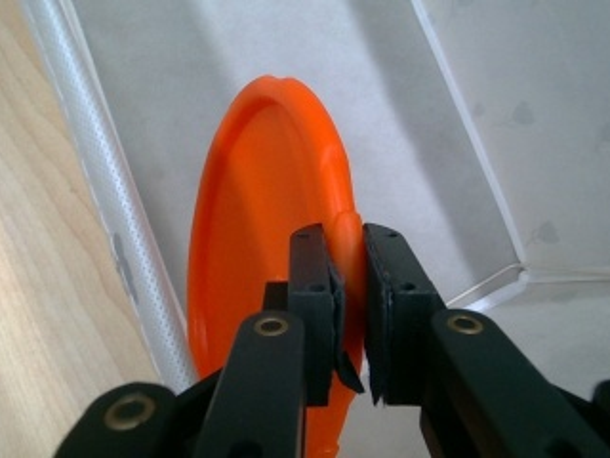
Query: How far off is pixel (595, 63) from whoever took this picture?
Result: 24.8 cm from the camera.
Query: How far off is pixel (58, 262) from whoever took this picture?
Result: 26.3 cm from the camera.
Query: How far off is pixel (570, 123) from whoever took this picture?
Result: 27.4 cm from the camera.
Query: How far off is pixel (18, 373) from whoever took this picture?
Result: 25.0 cm from the camera.
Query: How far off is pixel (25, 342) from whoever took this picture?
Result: 25.3 cm from the camera.
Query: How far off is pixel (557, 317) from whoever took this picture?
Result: 27.2 cm from the camera.
